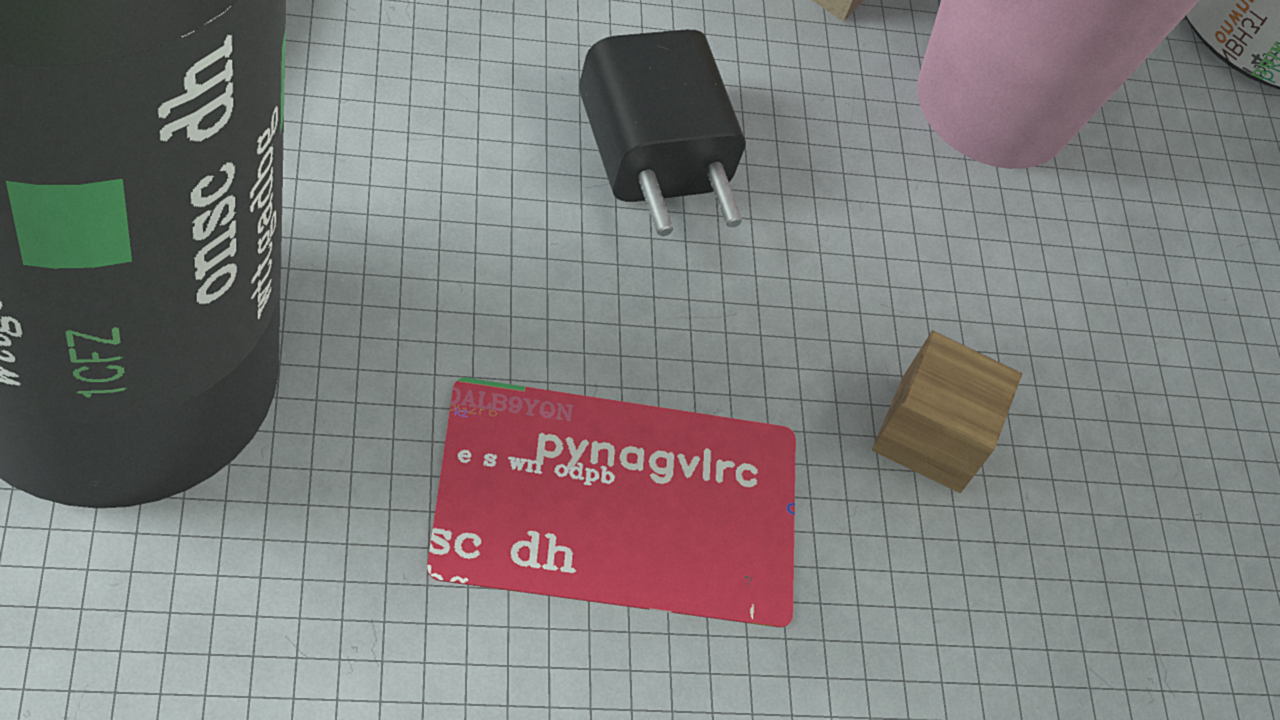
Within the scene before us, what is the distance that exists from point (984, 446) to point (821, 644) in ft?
0.201

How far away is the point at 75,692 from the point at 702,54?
0.223m

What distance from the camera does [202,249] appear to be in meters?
0.310

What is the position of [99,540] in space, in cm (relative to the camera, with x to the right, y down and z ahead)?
(-12.0, 4.0, 37.3)

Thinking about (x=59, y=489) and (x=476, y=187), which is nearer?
(x=59, y=489)

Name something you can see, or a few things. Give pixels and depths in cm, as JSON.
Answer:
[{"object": "card", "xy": [616, 504], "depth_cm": 40.1}, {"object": "cube", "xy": [947, 412], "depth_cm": 40.4}]

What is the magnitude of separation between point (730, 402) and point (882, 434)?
3.9 centimetres

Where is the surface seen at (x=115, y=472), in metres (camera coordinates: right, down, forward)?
(-0.113, 0.024, 0.364)

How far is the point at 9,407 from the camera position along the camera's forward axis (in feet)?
1.122

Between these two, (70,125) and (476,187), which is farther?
(476,187)

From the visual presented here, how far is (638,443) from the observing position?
41.1cm

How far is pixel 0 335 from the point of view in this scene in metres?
0.317

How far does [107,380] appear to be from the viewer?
1.085ft

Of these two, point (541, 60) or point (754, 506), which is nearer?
point (754, 506)

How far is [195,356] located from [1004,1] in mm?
222

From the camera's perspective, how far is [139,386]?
336mm

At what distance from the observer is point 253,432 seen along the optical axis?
39.1cm

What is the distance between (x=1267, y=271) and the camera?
0.480 m
